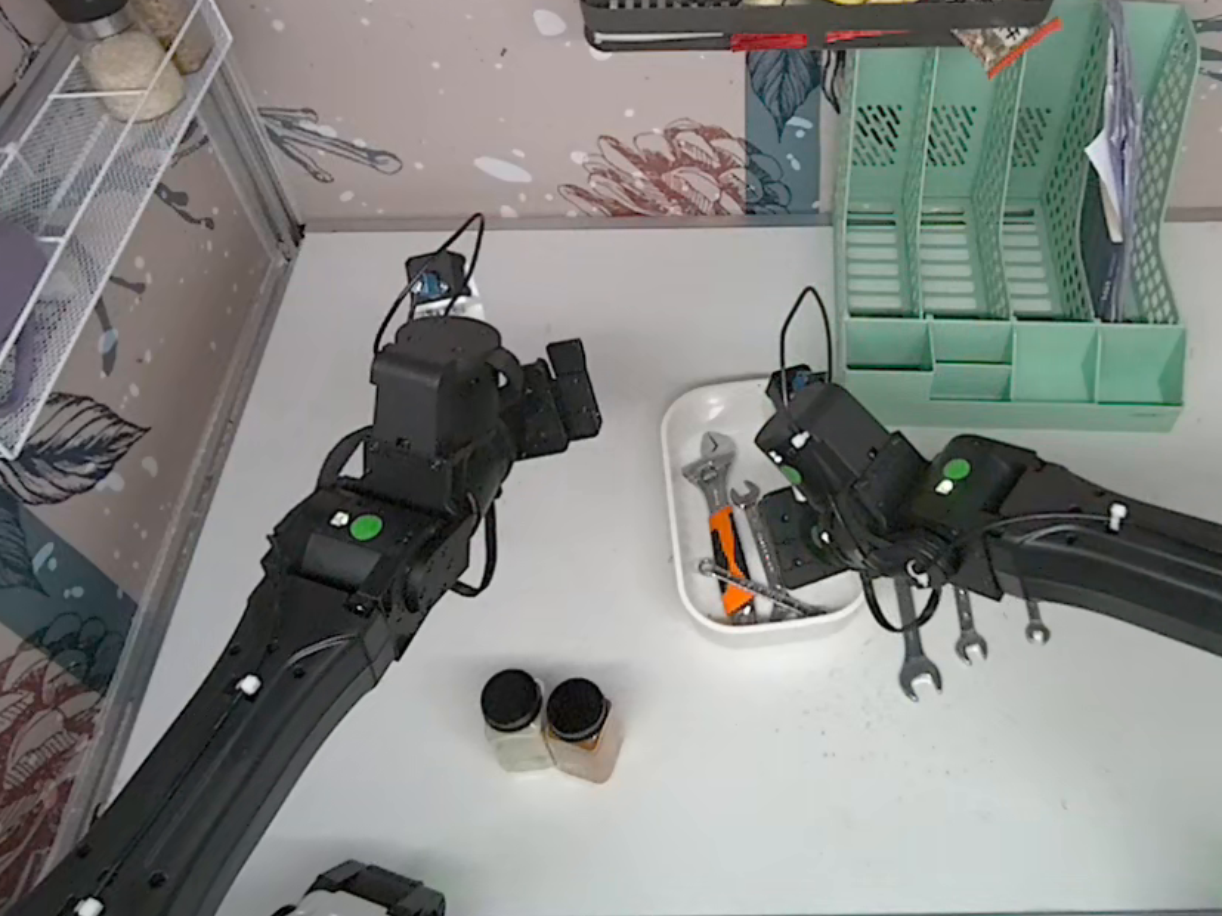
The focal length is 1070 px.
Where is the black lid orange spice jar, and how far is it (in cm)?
(582, 736), 77.4 cm
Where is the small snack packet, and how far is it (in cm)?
(995, 46), 91.5 cm
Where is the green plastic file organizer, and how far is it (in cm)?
(1015, 214), 123.3 cm
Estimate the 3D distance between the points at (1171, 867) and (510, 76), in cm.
94.1
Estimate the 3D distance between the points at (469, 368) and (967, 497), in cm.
28.0
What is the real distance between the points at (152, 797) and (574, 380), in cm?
33.6
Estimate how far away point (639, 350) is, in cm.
108.9
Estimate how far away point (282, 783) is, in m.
0.48
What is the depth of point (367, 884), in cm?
66.5
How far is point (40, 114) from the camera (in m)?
0.82
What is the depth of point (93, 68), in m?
0.85
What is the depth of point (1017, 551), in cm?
55.9
